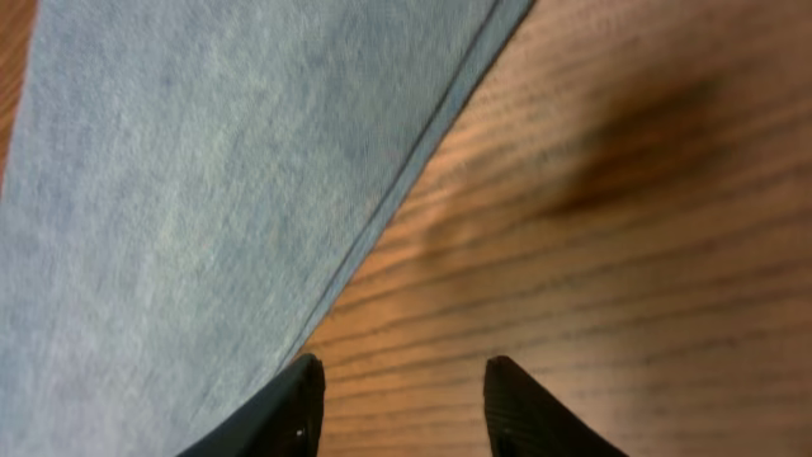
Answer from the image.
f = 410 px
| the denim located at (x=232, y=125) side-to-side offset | left: 0.065 metres |
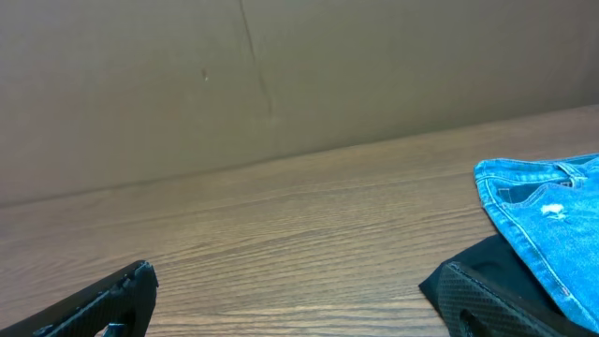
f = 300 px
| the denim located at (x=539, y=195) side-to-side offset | right: 0.264 metres |
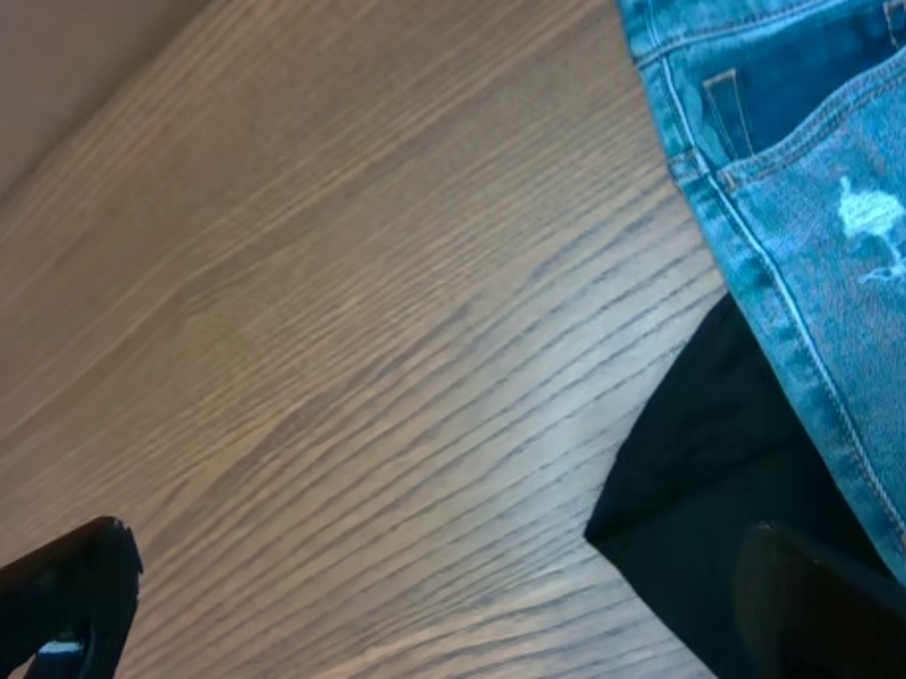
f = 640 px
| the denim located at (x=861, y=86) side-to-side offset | right: 0.145 metres |
